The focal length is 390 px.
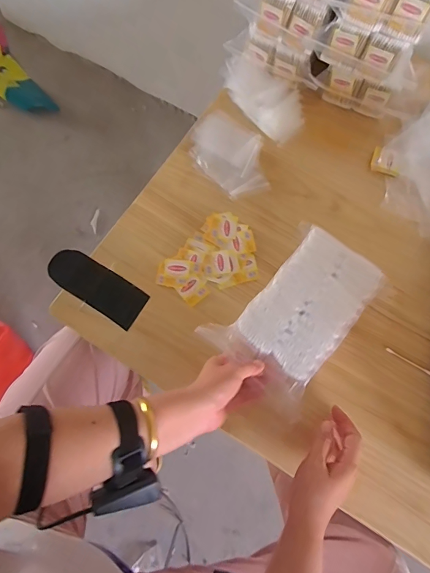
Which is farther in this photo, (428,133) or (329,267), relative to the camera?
(428,133)

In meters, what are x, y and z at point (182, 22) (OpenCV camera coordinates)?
(-0.106, -0.872, 1.299)

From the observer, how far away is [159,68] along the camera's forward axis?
1.37 metres

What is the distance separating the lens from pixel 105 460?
1.227 ft

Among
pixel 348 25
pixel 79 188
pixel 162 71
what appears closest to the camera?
pixel 348 25

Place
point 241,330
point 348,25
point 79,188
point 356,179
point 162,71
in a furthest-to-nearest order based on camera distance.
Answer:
point 162,71 → point 79,188 → point 356,179 → point 348,25 → point 241,330

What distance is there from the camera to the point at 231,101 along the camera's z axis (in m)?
0.69

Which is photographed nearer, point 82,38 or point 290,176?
point 290,176

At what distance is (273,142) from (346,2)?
214 millimetres

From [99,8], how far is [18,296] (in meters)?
0.96

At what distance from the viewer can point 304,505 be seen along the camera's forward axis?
427 millimetres

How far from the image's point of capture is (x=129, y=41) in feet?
4.35

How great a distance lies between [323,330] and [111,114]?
1065 millimetres

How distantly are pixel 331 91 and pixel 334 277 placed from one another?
1.188ft

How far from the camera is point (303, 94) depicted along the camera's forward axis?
70.8cm

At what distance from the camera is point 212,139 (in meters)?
0.67

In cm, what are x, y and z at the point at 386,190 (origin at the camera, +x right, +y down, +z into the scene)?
(28.6, -16.1, 65.5)

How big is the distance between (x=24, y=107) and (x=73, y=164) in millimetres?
256

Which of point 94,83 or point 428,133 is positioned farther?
point 94,83

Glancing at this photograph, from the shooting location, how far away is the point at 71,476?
1.179 ft

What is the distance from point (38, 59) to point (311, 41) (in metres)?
1.05

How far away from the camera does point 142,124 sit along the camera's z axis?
1.25m

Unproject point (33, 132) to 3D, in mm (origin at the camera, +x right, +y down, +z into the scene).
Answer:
(-574, -488, 1248)
